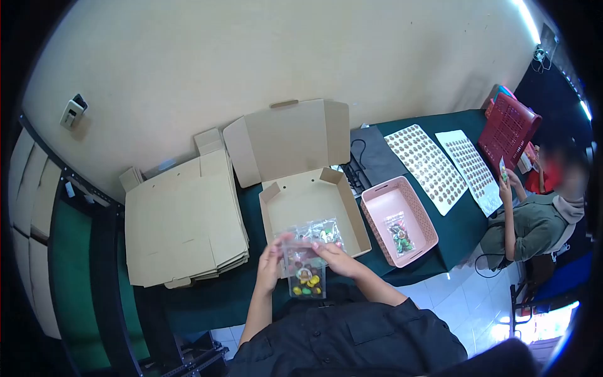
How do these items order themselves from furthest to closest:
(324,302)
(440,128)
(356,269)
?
1. (440,128)
2. (324,302)
3. (356,269)

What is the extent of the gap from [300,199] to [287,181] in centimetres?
9.1

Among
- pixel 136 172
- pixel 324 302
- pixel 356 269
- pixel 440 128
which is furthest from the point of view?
pixel 440 128

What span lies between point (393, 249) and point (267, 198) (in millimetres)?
528

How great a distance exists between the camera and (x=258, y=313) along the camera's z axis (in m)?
0.37

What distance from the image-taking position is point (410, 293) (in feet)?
4.16

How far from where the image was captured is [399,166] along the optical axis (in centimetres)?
79.9

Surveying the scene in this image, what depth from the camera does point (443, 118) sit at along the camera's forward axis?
3.222ft

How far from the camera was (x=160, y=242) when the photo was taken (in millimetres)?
446

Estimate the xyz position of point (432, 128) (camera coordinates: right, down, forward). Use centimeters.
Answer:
(78.0, -38.7, 94.3)

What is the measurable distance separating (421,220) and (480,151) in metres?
0.82

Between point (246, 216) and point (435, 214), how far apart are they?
79.8 cm

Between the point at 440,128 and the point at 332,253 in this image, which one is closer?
the point at 332,253

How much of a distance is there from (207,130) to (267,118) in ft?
0.73

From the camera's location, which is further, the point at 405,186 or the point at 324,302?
the point at 405,186

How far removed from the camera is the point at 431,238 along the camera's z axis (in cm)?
63.4

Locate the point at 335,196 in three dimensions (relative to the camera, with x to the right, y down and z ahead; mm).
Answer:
(128, 23, 798)

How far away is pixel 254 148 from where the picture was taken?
0.71 meters

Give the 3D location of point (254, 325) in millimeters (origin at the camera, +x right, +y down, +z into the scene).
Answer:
(-116, 310, 358)

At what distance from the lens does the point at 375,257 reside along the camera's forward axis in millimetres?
661

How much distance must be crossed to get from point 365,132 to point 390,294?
747 mm

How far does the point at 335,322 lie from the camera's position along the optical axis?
0.888 ft

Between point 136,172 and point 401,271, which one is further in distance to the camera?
point 401,271
